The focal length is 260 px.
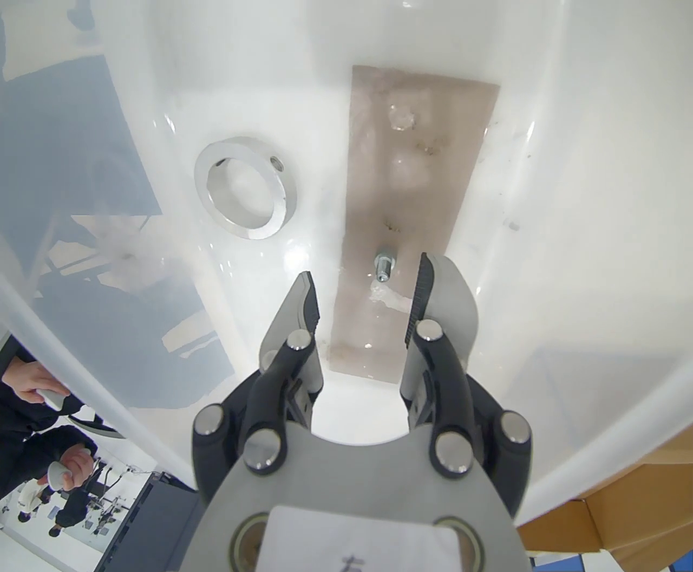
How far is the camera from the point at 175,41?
0.10 metres

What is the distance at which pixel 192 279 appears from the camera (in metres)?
0.19

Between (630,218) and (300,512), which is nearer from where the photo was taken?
(300,512)

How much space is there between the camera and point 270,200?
0.14 meters

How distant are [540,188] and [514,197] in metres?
0.01

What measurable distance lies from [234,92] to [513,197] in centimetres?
13.9

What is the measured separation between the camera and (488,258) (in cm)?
14.5

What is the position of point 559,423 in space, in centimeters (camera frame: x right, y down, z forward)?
(12.1, 9.0, 15.1)

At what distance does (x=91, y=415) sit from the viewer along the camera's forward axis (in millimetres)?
869

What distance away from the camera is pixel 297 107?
11.2 centimetres

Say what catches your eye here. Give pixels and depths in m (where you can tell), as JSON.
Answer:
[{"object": "metal ring", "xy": [244, 186]}, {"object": "clear plastic bin", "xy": [568, 216]}, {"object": "small bolt", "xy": [384, 267], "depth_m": 0.153}]

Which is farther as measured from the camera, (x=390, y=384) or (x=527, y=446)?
(x=390, y=384)

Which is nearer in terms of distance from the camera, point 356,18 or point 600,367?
point 356,18

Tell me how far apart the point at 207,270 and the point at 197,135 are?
0.09 meters

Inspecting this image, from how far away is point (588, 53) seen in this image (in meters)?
0.09

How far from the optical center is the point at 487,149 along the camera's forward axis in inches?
4.44

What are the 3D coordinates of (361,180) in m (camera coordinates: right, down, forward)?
(0.002, -0.047, 0.129)

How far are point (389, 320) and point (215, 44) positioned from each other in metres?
0.18
